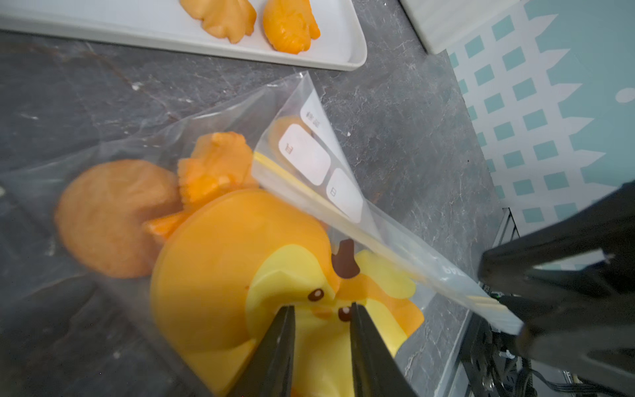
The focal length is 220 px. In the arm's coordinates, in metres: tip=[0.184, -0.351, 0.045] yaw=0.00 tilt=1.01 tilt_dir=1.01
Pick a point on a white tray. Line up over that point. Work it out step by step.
White tray: pixel (155, 23)
Spot straight below the gripper: (320, 318)
Offset right in the picture ≈ -0.080 m
Offset up in the picture ≈ 0.124 m
Picture right, in the arm's axes = (cos(yaw), sin(yaw)) = (cos(0.00), sin(0.00)) = (1.000, 0.000)
Picture up, in the arm's axes = (-sin(yaw), cos(yaw)) = (0.000, 1.000)
Move = offset right · picture right + offset up · picture up = -0.080 · (1.000, 0.000) + 0.124 · (0.000, 1.000) = (-0.080, 0.124) m
New position = tip + move = (0.184, -0.351) + (-0.080, 0.124) = (0.104, -0.227) m
Distance to move = √((-0.080)² + 0.124²) = 0.148 m
Lined up already (within 0.02 m)? 0.148 ≥ 0.02, so no
